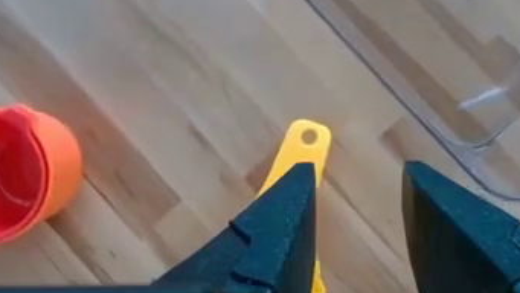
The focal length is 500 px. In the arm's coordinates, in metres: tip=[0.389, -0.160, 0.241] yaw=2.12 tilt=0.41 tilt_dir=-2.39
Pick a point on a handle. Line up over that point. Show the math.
Handle: at (305, 144)
Spot straight below the gripper: (362, 136)
Error right in the image ~ -0.038 m
Error up in the image ~ -0.005 m
Image right, in the arm's axes = (cos(yaw), sin(yaw)) = (cos(2.12), sin(2.12)) = (-0.522, 0.853)
Image up, in the arm's axes = (-sin(yaw), cos(yaw)) = (-0.853, -0.522)
Move = error right * image right + error up * image up = -0.038 * (-0.522, 0.853) + (-0.005) * (-0.853, -0.522) = (0.024, -0.030) m
Target = tip + move = (0.389, -0.160) + (0.024, -0.030) = (0.413, -0.190) m
Length of the move = sqrt(0.024**2 + (-0.030)**2) = 0.038 m
Lined up to begin with (within 0.02 m)? 0.038 >= 0.02, so no
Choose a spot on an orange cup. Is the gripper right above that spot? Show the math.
Orange cup: at (5, 154)
Spot straight below the gripper: (362, 136)
Error right in the image ~ -0.260 m
Error up in the image ~ -0.015 m
Image right, in the arm's axes = (cos(yaw), sin(yaw)) = (cos(2.12), sin(2.12)) = (-0.522, 0.853)
Image up, in the arm's axes = (-sin(yaw), cos(yaw)) = (-0.853, -0.522)
Move = error right * image right + error up * image up = -0.260 * (-0.522, 0.853) + (-0.015) * (-0.853, -0.522) = (0.149, -0.214) m
Target = tip + move = (0.389, -0.160) + (0.149, -0.214) = (0.538, -0.374) m
Length of the move = sqrt(0.149**2 + (-0.214)**2) = 0.261 m
Lined up (within 0.02 m)? 0.261 >= 0.02, so no
